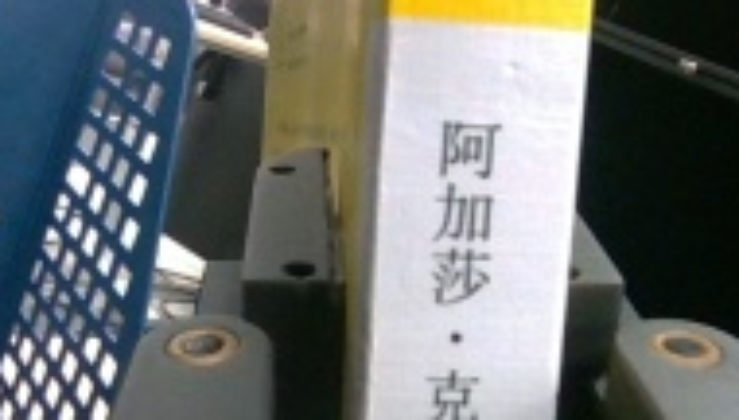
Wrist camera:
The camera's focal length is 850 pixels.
Q: Is the spot at pixel (721,9) less than 3200 millimeters from the camera? (yes/no)
A: yes
Q: Need depth of the spot at pixel (344,336) from the camera. (in mm) Just the number.
A: 85
Q: Need depth of the yellow book @ (480,250) from the camera. (in mm) Just the number.
A: 72
Q: distance from the spot at pixel (597,52) to the yellow book @ (480,250)? (in mm) Just the number.
A: 1504
Q: In this image, which is closer: the spot at pixel (698,169) or the spot at pixel (379,336)?
A: spot at pixel (379,336)
